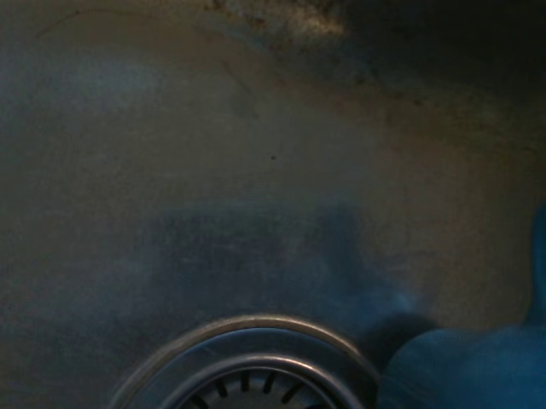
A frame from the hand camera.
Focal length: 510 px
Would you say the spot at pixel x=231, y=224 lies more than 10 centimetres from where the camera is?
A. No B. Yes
B. Yes

